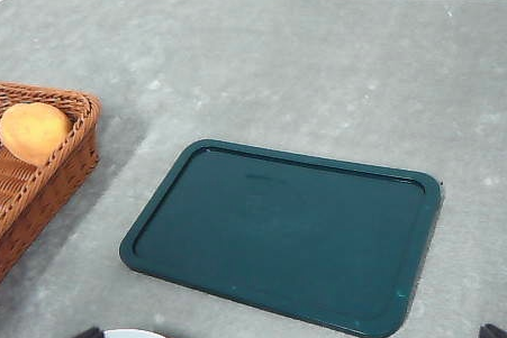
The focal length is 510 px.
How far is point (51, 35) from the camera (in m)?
0.752
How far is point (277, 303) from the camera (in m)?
0.400
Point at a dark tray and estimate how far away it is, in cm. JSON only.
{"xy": [313, 239], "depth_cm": 43.3}
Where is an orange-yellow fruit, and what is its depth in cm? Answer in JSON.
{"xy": [33, 127], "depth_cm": 50.4}
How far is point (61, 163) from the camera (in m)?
0.483
